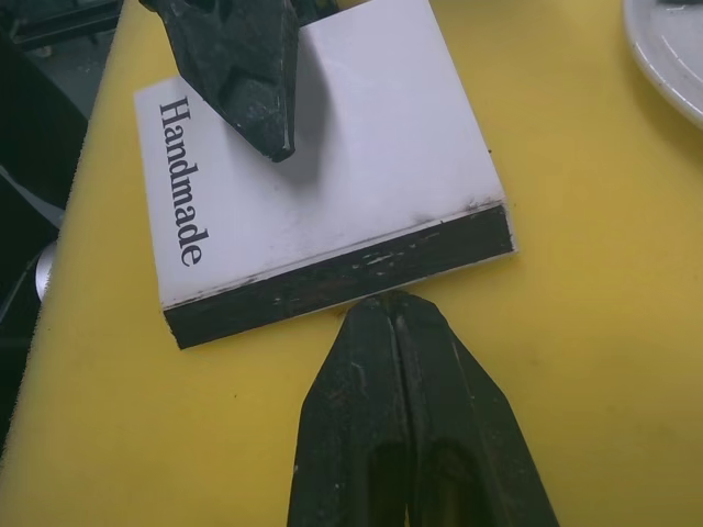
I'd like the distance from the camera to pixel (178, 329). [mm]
It's 102 millimeters away.
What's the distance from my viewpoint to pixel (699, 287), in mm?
Its depth is about 90 millimeters.
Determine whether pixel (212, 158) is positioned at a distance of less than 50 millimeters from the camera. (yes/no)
No
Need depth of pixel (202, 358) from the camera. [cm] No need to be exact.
Depth: 10 centimeters.
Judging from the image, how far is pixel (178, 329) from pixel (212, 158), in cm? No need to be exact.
Approximately 4 centimeters.
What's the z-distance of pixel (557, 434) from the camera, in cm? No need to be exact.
Roughly 8 centimeters.
